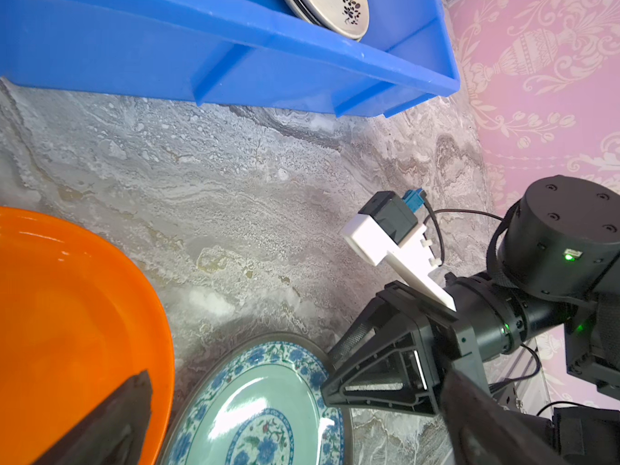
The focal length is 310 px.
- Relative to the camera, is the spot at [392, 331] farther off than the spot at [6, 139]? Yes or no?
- yes
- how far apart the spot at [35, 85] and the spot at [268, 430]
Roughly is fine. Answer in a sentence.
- It comes to 23cm.
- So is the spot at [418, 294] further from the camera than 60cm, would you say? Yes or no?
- no
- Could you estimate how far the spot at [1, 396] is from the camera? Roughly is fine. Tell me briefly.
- Looks like 13cm.
